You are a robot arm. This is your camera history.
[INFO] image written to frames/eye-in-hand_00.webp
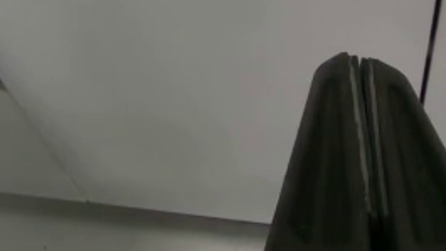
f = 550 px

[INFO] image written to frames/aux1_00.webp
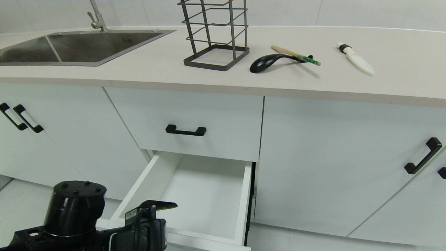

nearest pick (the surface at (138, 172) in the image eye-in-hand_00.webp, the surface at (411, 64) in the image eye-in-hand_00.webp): the surface at (411, 64) in the image eye-in-hand_00.webp
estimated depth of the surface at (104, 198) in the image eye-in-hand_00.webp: 696mm
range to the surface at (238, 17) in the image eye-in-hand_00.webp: 370mm
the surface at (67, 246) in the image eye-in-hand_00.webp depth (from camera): 793mm
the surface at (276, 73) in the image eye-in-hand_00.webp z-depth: 410mm
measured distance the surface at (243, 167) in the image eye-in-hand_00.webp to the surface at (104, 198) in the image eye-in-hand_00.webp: 220mm
